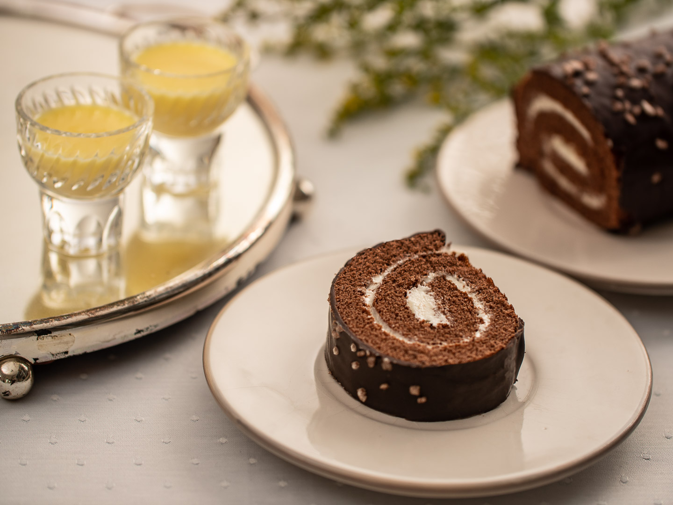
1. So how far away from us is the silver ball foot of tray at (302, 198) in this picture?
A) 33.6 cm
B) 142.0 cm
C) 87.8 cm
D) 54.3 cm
D
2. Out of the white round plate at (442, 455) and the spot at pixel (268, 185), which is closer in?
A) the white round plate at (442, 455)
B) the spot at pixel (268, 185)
A
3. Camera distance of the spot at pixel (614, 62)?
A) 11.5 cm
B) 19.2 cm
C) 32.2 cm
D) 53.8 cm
D
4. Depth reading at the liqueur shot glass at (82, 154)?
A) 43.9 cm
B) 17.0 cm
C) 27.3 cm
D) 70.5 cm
A
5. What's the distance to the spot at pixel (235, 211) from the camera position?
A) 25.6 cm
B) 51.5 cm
B
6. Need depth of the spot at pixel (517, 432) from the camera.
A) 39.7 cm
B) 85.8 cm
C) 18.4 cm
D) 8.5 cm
A
